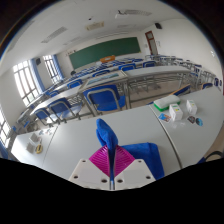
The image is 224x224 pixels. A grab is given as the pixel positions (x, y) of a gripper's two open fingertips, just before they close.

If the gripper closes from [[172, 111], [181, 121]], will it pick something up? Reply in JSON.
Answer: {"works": false, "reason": "finger_hits_object"}

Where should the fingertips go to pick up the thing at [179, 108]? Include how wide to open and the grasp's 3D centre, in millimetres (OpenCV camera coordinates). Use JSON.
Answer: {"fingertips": [[168, 109], [182, 118]], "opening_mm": 90, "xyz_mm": [297, 9, 333]}

